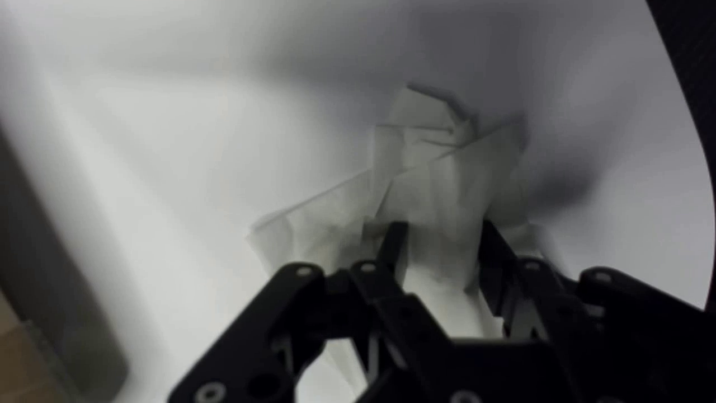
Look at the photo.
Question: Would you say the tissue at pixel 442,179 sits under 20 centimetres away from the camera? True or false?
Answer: true

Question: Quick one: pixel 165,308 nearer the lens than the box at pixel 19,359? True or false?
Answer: false

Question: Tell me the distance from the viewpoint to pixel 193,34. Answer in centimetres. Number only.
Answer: 14

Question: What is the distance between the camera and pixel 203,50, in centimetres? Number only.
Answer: 14

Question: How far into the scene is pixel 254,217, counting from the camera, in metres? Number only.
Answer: 0.16

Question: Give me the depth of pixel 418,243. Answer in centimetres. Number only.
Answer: 16

